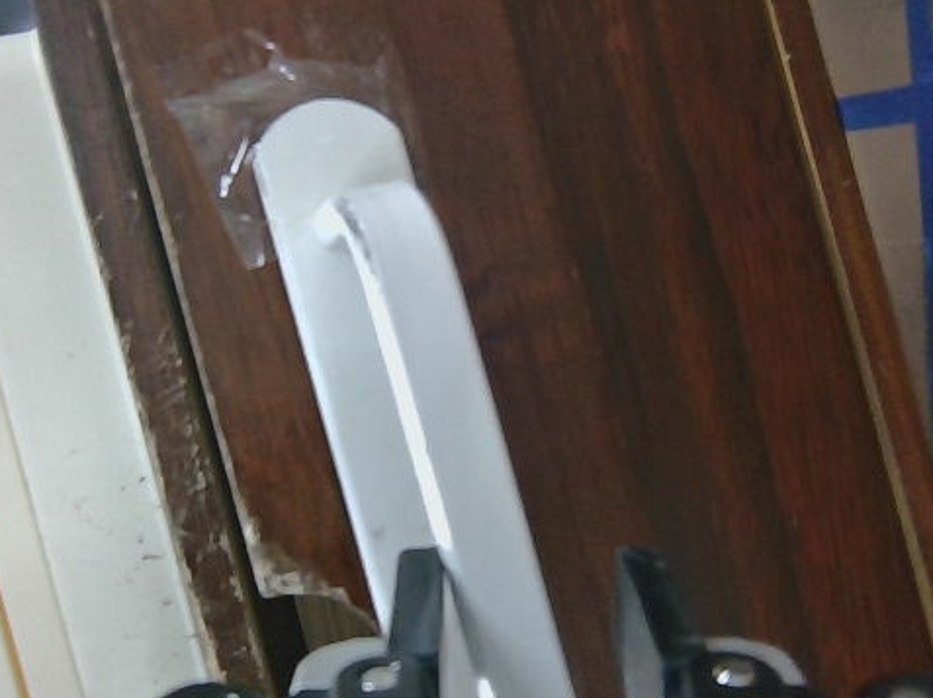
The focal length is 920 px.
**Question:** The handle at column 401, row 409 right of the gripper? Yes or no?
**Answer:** no

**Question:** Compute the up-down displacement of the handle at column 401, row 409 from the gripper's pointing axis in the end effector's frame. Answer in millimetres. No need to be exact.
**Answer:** up 34

